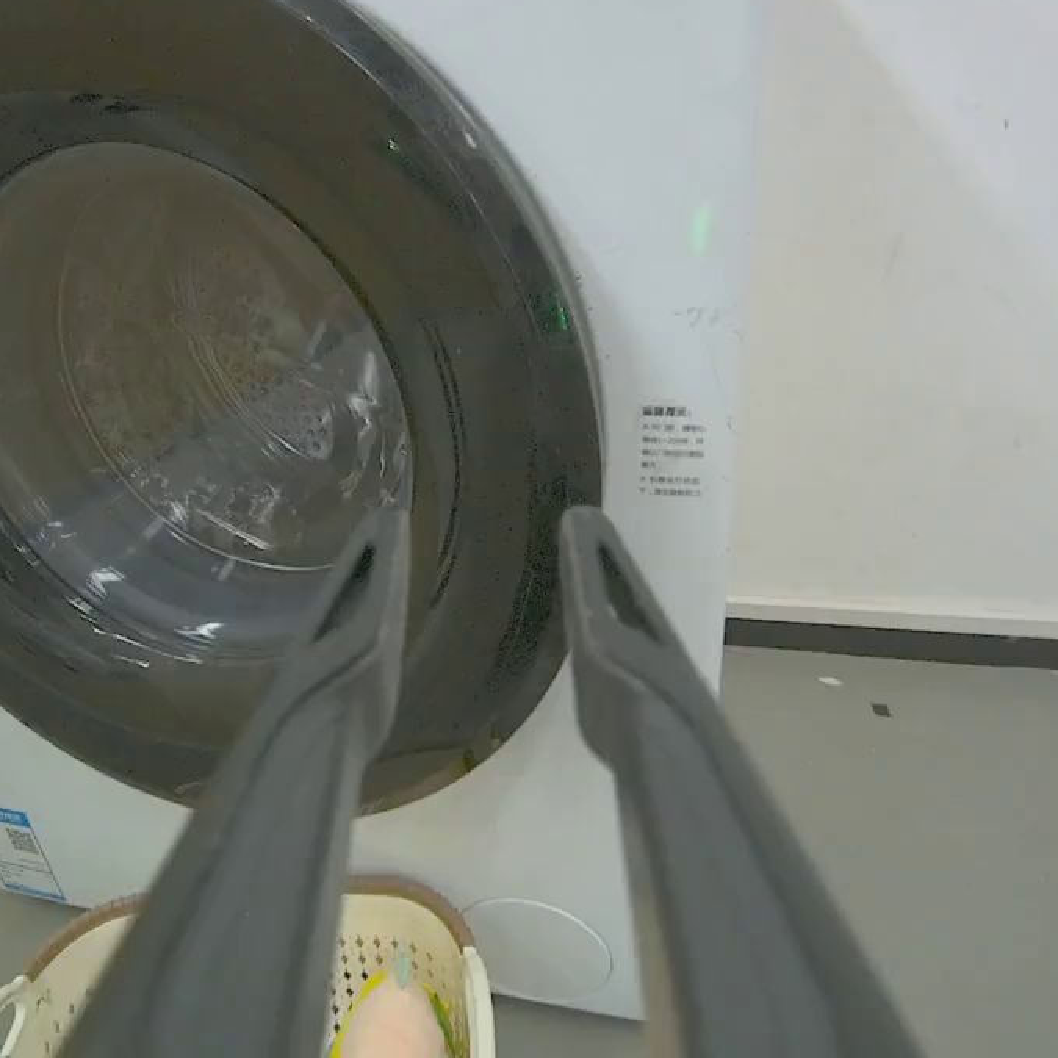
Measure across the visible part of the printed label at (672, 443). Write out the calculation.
Real size ≈ 4.5 cm
Endpoints: (672, 406), (672, 496)
Apparent size = 496 − 406 = 90 px
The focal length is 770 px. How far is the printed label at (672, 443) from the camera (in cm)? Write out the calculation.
Distance from the camera = focal length × real size / apparent size = 770 × 4.5 / 90 = 38.5 cm
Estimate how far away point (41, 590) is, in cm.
50.7
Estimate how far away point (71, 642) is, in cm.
50.3
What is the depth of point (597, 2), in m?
0.30
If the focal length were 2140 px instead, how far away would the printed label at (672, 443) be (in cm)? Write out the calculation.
Distance from the camera = focal length × real size / apparent size = 2140 × 4.5 / 90 = 107.0 cm
